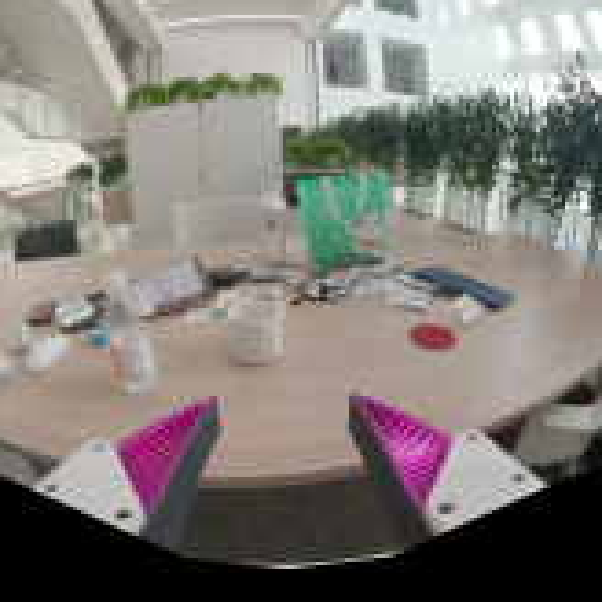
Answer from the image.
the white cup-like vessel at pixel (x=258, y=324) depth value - 0.46 meters.
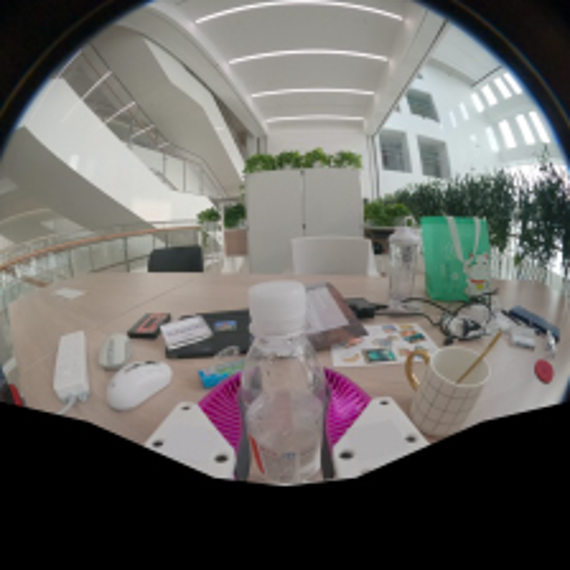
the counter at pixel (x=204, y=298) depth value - 0.62 meters.
